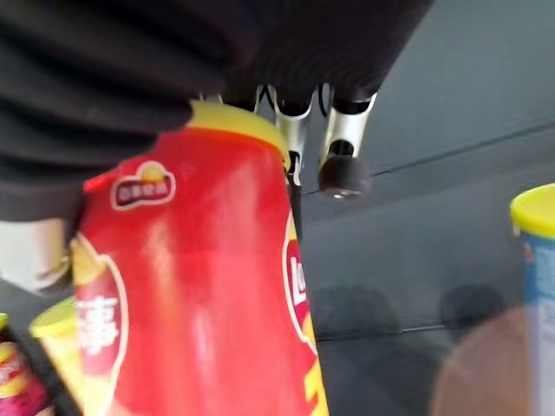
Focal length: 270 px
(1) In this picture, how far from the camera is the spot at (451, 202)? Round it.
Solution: about 14 in
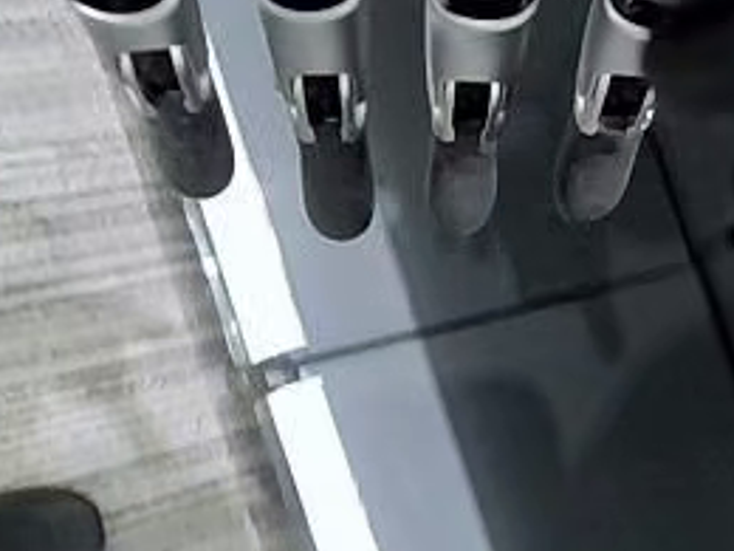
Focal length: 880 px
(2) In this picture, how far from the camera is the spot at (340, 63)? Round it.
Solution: about 6 in
